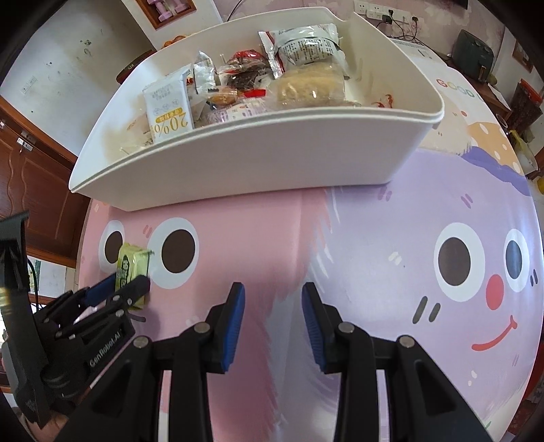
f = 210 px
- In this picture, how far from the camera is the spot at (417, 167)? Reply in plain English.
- I'd estimate 14.7 centimeters.
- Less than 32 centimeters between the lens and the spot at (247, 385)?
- Yep.
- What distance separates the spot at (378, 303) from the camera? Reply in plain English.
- The depth is 12.8 centimeters.
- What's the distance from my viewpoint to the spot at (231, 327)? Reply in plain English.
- Estimated at 8.1 centimeters.
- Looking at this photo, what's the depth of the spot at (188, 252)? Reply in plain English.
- Roughly 17.2 centimeters.
